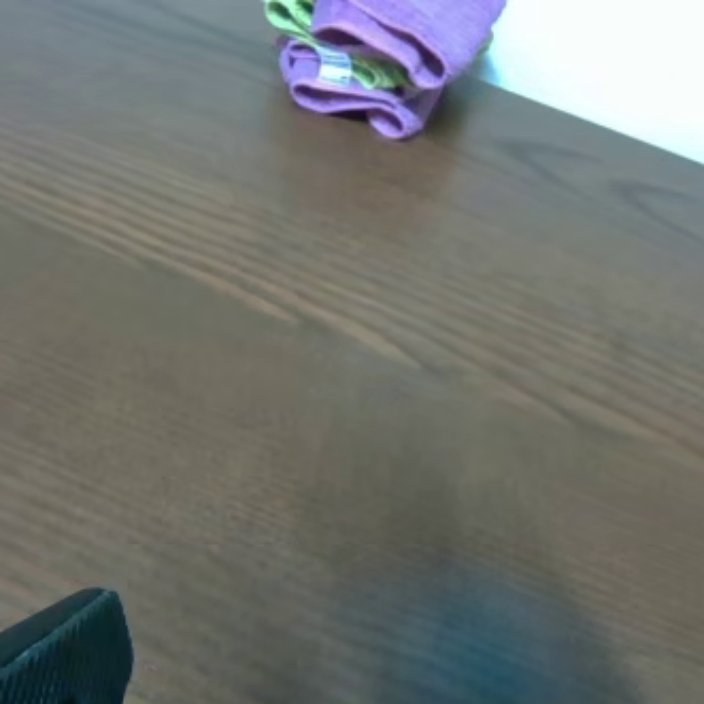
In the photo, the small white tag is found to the left of the gripper.
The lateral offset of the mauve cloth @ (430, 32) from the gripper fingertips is 0.006 meters left.
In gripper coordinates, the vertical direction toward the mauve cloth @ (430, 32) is up.
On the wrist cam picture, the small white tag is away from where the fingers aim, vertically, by 0.060 meters up.
